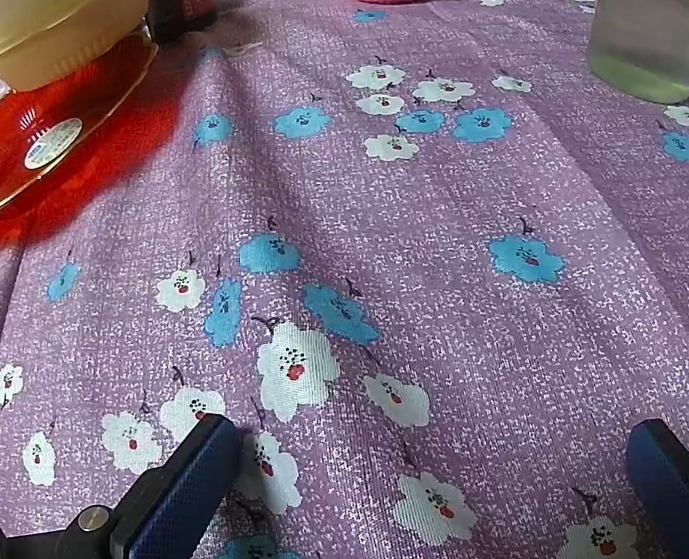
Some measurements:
I want to know how far pixel (604, 459) is from the camera. It's 9.6 centimeters away.
What's the distance to pixel (167, 211) from the camera position? It's about 17.9 centimeters away.
Can you tell me whether pixel (136, 418) or pixel (232, 21) is closer to the camera? It's pixel (136, 418).
camera to pixel (620, 468) distance pls Its depth is about 9.3 centimeters.
Tell me the distance between the camera and pixel (304, 419). Close to 11.3 centimeters.
Estimate the distance from the camera to pixel (421, 354). Its depth is about 12.3 centimeters.
distance pixel (304, 419) and pixel (421, 354) I'd say 3.6 centimeters.
